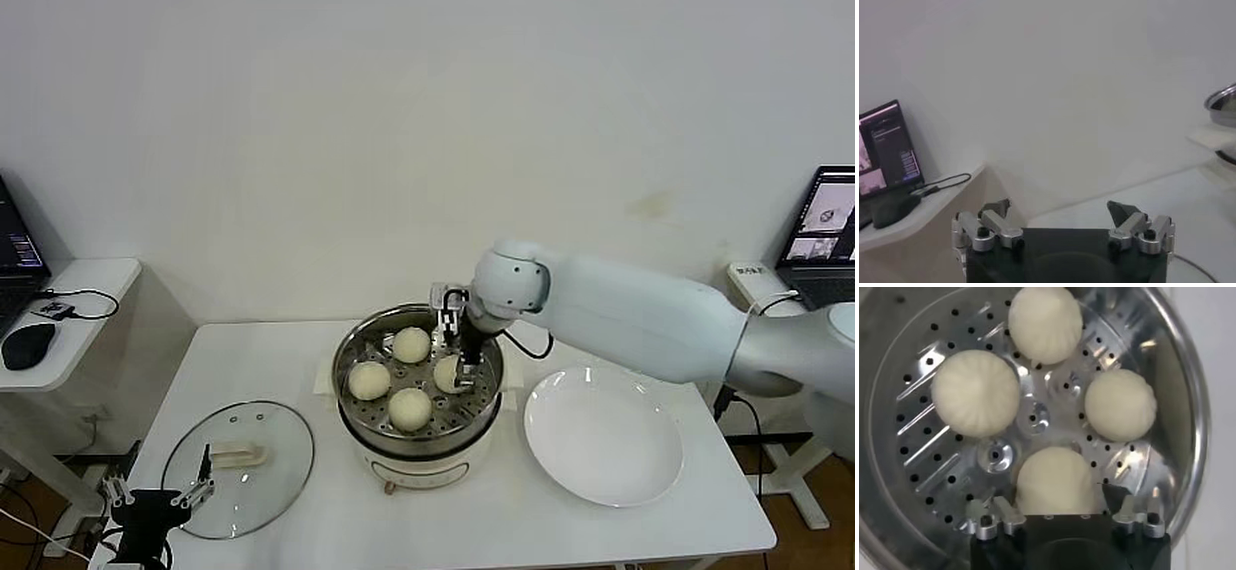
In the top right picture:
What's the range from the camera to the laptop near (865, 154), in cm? Around 74.1 cm.
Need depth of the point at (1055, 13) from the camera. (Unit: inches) Around 24.9 in.
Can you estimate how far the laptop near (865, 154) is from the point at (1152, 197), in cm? Around 80.7 cm.
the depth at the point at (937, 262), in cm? Around 82.8 cm.
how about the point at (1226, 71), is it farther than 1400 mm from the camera No.
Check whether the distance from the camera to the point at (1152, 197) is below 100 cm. Yes.
